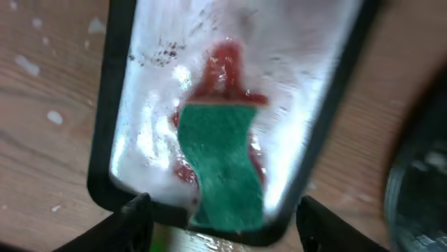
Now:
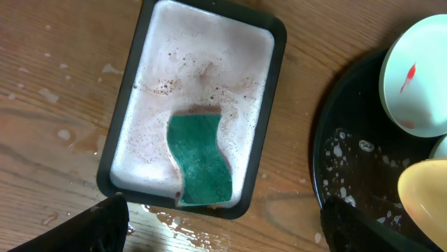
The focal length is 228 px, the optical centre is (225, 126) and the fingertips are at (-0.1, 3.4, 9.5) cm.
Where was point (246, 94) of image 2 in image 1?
[303, 68]
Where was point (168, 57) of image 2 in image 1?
[179, 3]
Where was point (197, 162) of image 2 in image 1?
[217, 176]
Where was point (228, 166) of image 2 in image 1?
[260, 180]
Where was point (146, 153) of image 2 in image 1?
[151, 150]
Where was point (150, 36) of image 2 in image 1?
out of view
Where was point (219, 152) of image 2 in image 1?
[250, 160]
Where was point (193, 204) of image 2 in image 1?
[210, 225]
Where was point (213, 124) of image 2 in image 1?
[244, 122]
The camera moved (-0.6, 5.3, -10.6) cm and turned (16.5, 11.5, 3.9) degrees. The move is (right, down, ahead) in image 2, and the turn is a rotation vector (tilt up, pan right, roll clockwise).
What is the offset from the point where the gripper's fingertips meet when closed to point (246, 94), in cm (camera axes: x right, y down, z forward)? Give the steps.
Match in image 1: (303, 68)
Lens distortion: small
With the camera's turn undone = (303, 68) rotated by (-16.5, -11.5, -3.9) degrees = (251, 133)
Parallax in y = 133 − 94 = 39 px
Pixels from centre = 133 − 126 = 7 px
Depth = (focal length × move down − pixels from centre × move ahead) / parallax = (228 × 5.3 − 7 × (-10.6)) / 39 = (1208.4 − (-74.2)) / 39 = 1282.6 / 39 = 32.9 cm
Right of the camera = (x − centre x) × depth / focal length = (246 − 225) × 32.9 / 228 = 3.0 cm
Down from the camera = (y − centre y) × depth / focal length = (94 − 126) × 32.9 / 228 = -4.6 cm
From the fingertips = (right, down, depth) − fingertips = (3.0, -4.6, 32.9) − (-0.1, 3.4, 9.5) = (3.1, -8.0, 23.4) cm
Between the fingers? no
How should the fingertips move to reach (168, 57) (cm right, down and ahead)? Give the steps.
Match in image 1: (179, 3)
Lens distortion: small
With the camera's turn undone = (179, 3) rotated by (-16.5, -11.5, -3.9) degrees = (130, 78)
Parallax in x = 130 − 168 = -38 px
Pixels from centre = 130 − 225 = -95 px
Depth = (focal length × move right − pixels from centre × move ahead) / parallax = (228 × (-0.6) − (-95) × (-10.6)) / (-38) = (-136.8 − 1007) / (-38) = -1143.8 / (-38) = 30.1 cm
Right of the camera = (x − centre x) × depth / focal length = (168 − 225) × 30.1 / 228 = -7.5 cm
Down from the camera = (y − centre y) × depth / focal length = (57 − 126) × 30.1 / 228 = -9.1 cm
From the fingertips = (right, down, depth) − fingertips = (-7.5, -9.1, 30.1) − (-0.1, 3.4, 9.5) = (-7.4, -12.5, 20.6) cm
Between the fingers? no
